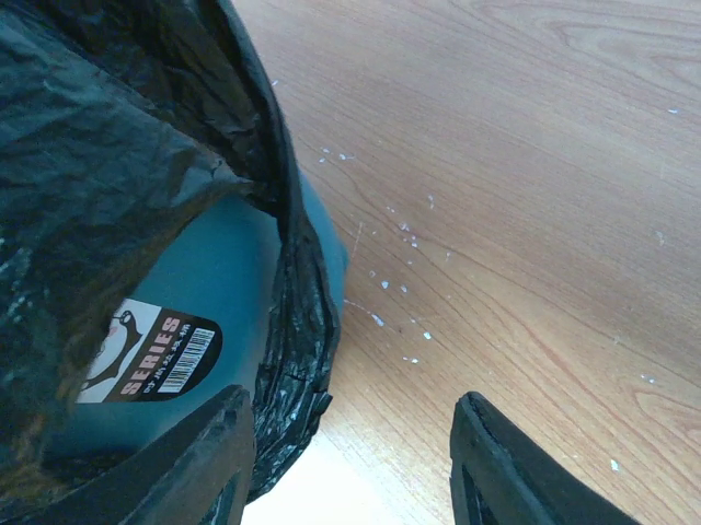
**Point to the bag.**
(99, 164)

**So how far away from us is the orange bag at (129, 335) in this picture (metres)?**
No orange bag in view, so I can't say.

